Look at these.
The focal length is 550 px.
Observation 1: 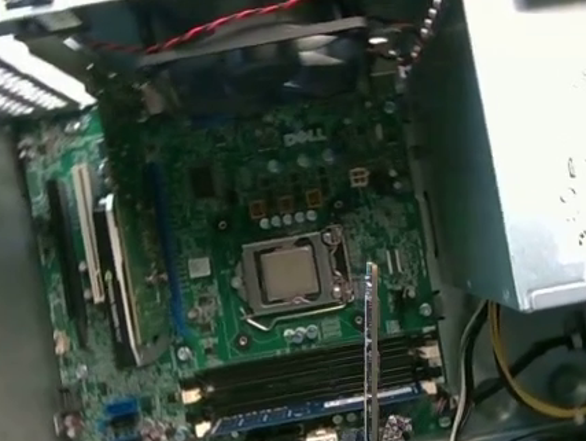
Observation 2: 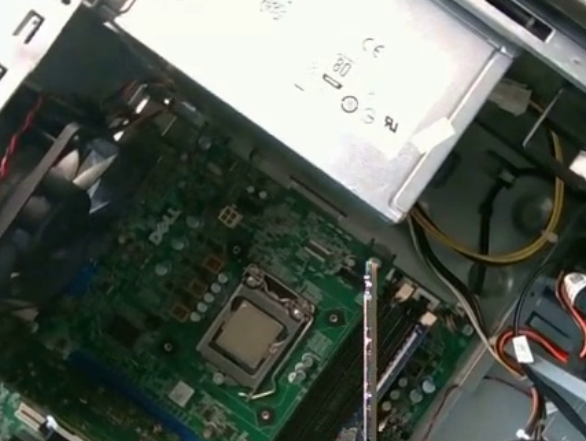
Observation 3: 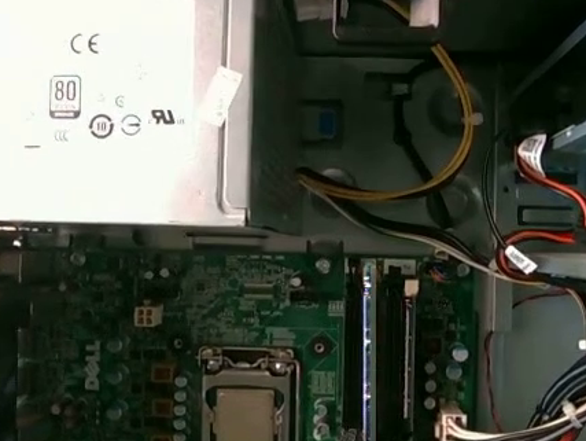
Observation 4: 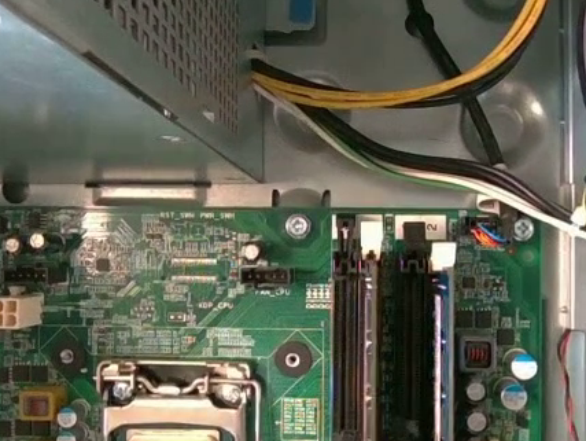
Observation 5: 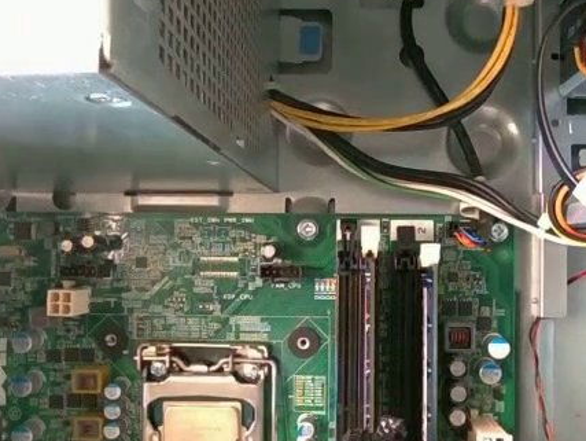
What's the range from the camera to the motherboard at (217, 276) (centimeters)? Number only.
21.3

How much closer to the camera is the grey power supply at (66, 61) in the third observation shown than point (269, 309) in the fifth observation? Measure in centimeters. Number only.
5.5

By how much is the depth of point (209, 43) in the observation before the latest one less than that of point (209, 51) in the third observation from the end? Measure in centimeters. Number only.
2.8

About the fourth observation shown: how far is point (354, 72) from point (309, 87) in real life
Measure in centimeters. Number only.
3.5

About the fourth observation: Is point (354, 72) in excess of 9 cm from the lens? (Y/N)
Y

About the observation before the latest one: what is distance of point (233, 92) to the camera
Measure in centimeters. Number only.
14.7

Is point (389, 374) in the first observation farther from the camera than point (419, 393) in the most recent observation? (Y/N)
Y

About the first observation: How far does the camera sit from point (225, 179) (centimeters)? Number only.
35.4

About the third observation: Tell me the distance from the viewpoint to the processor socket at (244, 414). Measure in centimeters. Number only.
28.0

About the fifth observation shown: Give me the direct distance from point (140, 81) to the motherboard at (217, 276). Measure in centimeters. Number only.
13.7

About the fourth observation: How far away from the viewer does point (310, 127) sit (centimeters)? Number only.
17.3

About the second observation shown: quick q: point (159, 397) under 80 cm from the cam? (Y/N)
Y

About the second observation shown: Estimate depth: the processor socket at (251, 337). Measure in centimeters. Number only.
33.9

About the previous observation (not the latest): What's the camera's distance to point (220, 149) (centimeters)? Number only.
13.2

